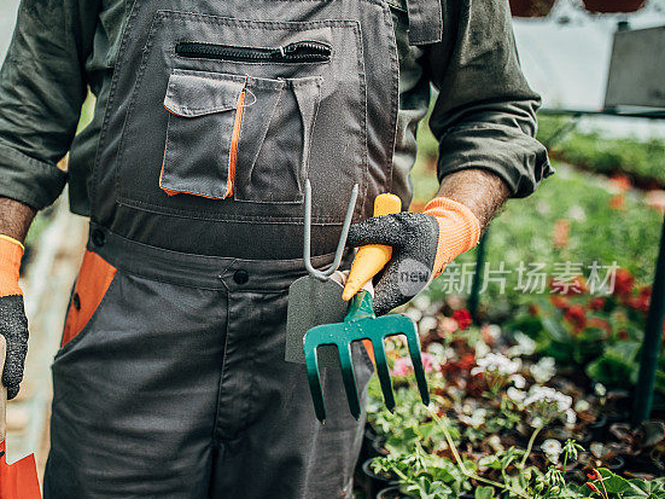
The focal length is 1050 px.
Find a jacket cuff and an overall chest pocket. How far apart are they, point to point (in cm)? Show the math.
Jacket cuff: at (495, 156), depth ~ 104.9 cm
Overall chest pocket: at (239, 126), depth ~ 98.0 cm
Offset in the image plane ~ 26.1 cm
Depth offset = 104.9 - 98.0 = 6.9 cm
Distance = sqrt(offset in the image plane**2 + depth offset**2) = sqrt(26.1**2 + 6.9**2) = 27.0 cm
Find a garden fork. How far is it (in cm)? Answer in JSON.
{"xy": [366, 332], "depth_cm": 94.5}
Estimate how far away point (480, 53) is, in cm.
105.4
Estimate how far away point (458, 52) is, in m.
1.051
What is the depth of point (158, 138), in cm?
101.3
